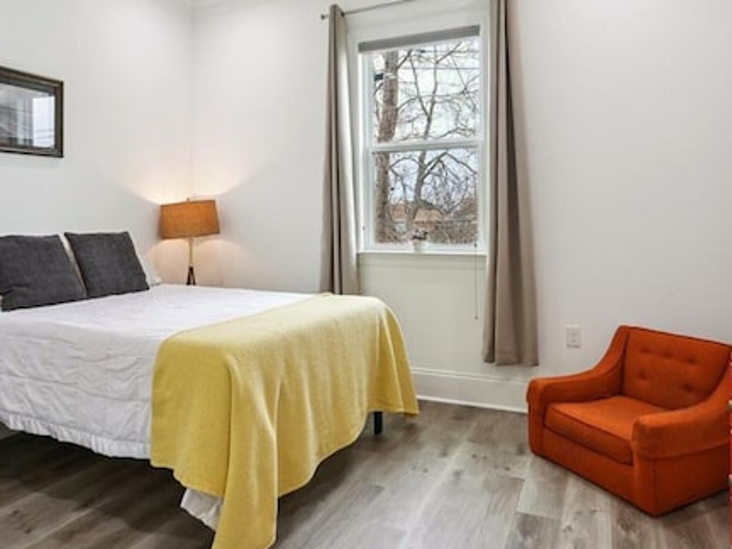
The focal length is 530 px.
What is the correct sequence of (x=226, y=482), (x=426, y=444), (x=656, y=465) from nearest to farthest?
(x=226, y=482) → (x=656, y=465) → (x=426, y=444)

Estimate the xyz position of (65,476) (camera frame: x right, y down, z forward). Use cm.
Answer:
(-141, 94, 253)

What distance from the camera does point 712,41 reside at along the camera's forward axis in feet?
9.09

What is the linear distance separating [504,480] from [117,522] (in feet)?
5.37

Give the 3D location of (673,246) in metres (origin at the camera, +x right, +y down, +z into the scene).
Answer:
(1.70, -0.16, 2.94)

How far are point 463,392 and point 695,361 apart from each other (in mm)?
1375

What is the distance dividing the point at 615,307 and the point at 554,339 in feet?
1.29

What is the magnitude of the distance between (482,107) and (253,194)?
182 cm

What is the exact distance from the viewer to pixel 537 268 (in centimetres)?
324

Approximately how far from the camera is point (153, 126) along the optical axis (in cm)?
390

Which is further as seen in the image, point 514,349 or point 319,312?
point 514,349

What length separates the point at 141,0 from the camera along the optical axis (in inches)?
147

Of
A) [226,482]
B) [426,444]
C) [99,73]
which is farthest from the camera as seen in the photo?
[99,73]

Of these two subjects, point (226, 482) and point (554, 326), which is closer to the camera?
point (226, 482)

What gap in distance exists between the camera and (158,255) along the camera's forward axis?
13.2ft

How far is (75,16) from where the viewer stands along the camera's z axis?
3.27 metres

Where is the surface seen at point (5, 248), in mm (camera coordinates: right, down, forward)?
(-1873, -141, 2728)

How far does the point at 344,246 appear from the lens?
361cm

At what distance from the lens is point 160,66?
3.92 m

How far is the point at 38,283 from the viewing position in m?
2.74

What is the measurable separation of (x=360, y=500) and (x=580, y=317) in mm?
1711

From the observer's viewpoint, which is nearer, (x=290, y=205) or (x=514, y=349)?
(x=514, y=349)

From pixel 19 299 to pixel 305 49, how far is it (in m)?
2.47
